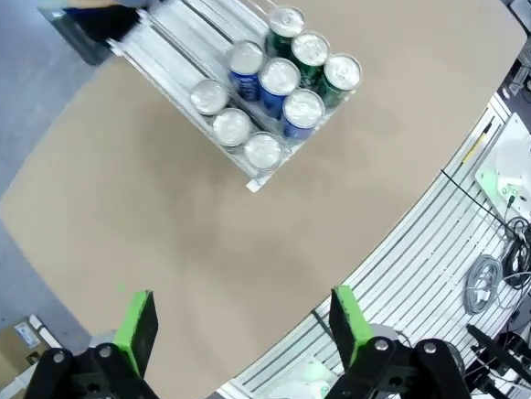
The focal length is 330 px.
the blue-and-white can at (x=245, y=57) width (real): 4 centimetres
